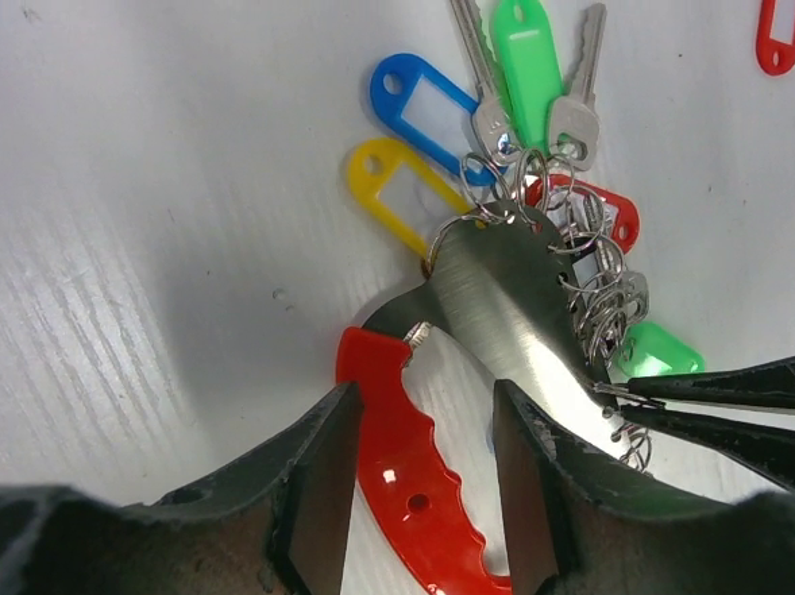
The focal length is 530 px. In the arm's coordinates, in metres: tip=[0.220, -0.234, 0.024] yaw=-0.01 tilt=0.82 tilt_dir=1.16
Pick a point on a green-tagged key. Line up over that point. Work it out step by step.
Green-tagged key: pixel (521, 33)
Going straight down, the gripper lands at: (409, 381)
Gap right in the picture ≈ 0.037 m
Gap up in the picture ≈ 0.104 m
Picture right, in the arm's axes = (cos(yaw), sin(yaw)) = (cos(-0.01), sin(-0.01)) = (1.000, -0.010)
Picture up, in the arm's axes = (-sin(yaw), cos(yaw)) = (0.010, 1.000)
Move = gap right × picture right + gap up × picture up = 0.037 × (1.000, -0.010) + 0.104 × (0.010, 1.000) = (0.038, 0.104) m
Goal = tip + move = (0.220, -0.234) + (0.038, 0.104) = (0.258, -0.130) m
Distance to move = √(0.038² + 0.104²) = 0.111 m
Lined up already (within 0.02 m)? 0.111 ≥ 0.02, so no
